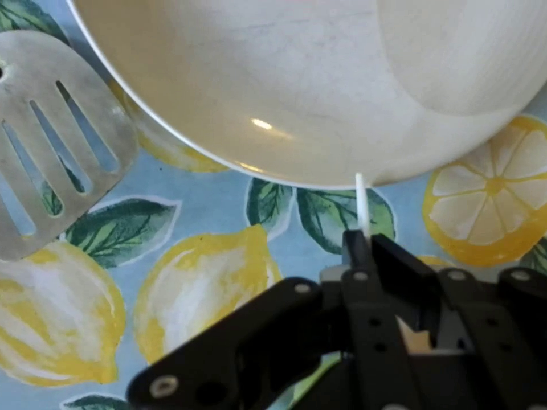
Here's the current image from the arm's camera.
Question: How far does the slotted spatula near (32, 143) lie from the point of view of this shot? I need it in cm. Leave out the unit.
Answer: 17.5

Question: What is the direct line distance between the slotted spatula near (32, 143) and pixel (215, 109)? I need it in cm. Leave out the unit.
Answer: 7.4

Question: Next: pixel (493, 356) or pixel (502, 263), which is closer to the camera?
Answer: pixel (493, 356)

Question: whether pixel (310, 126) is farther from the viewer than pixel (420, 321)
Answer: Yes.

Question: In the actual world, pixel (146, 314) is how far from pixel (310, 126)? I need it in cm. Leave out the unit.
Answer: 12.2

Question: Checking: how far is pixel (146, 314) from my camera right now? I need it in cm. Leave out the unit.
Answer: 21.2

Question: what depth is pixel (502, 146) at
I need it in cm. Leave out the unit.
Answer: 20.8

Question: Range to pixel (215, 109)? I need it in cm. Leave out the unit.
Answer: 18.0

